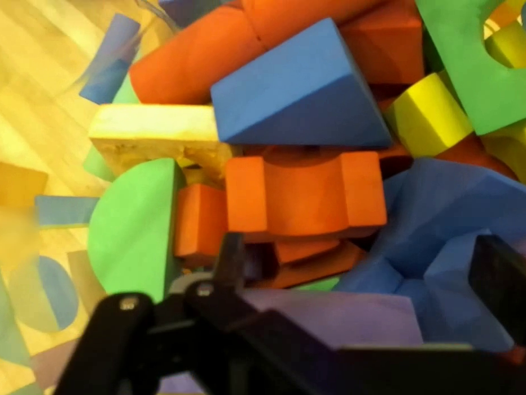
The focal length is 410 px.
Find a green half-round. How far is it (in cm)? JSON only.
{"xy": [133, 226], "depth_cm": 21.1}
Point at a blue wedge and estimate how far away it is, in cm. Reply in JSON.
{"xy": [298, 90], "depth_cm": 18.7}
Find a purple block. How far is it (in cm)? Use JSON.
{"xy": [338, 317], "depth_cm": 15.6}
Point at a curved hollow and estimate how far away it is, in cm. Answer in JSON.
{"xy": [305, 194], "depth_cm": 20.8}
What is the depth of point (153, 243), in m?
0.21
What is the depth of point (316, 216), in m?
0.20
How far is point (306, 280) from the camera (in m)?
0.23
